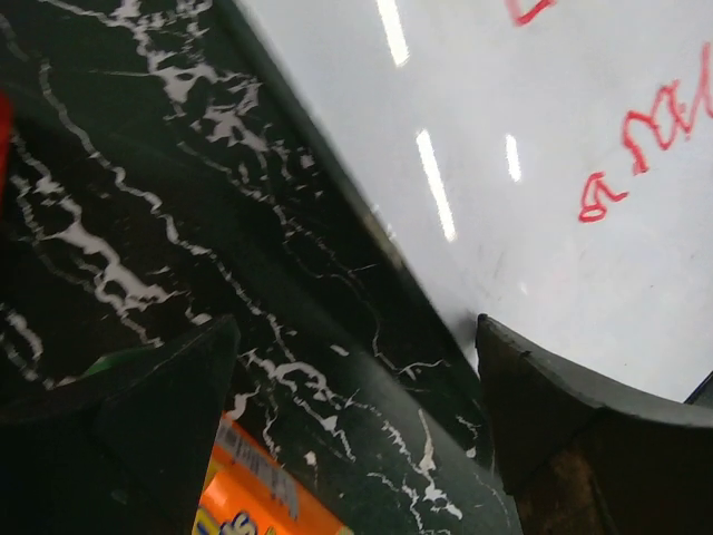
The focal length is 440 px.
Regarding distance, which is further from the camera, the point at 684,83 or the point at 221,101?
the point at 221,101

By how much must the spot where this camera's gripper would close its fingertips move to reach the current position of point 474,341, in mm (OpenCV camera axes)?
(45, 7, 11)

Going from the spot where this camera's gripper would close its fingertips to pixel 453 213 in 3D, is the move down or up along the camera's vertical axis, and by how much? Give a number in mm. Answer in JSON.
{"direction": "up", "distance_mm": 38}

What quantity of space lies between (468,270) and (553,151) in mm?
49

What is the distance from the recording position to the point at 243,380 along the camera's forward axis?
0.231 m

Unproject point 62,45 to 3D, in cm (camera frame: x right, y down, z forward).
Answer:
(-16.1, -12.3, 23.4)

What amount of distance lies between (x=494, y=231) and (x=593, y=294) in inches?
2.42

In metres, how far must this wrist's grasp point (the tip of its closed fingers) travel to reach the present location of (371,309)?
0.096

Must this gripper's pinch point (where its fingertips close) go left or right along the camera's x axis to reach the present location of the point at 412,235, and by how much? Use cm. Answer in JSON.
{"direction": "right", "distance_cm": 1.9}

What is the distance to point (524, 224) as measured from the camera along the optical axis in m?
0.151

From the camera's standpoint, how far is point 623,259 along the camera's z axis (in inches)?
6.91

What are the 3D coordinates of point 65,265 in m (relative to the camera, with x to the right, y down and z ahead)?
(-0.153, -0.003, 0.224)

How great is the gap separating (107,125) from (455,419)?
25.2 centimetres

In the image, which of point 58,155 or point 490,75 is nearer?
point 490,75

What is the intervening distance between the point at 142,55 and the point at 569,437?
27.2 centimetres

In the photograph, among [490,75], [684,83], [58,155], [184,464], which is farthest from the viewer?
[58,155]

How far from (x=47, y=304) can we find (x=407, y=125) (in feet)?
0.680

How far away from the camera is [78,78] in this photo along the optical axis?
23.4 cm

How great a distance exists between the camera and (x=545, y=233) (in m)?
0.156

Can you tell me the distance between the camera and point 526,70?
0.132 metres

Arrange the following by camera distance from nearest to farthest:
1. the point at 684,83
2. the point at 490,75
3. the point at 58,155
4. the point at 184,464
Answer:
the point at 184,464 → the point at 490,75 → the point at 684,83 → the point at 58,155

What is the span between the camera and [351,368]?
24.0 cm

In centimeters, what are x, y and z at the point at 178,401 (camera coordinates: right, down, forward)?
(-4.3, 3.1, 10.3)

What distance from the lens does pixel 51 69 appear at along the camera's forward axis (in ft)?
0.762

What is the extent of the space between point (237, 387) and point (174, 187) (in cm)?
11.3

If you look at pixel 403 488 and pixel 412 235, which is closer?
pixel 412 235

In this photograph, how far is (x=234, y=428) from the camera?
21.4 centimetres
